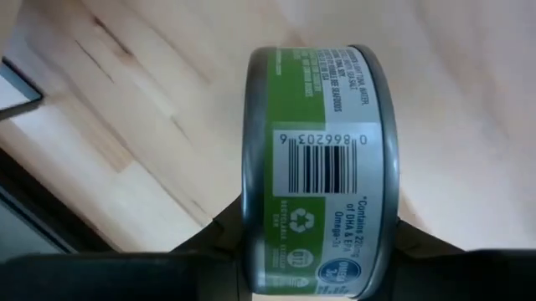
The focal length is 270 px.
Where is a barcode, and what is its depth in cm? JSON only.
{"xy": [322, 164], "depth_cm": 6.0}
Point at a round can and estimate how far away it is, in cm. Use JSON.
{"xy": [321, 146], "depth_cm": 6.1}
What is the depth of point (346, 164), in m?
0.06
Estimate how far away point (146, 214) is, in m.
0.21
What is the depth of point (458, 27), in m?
0.11
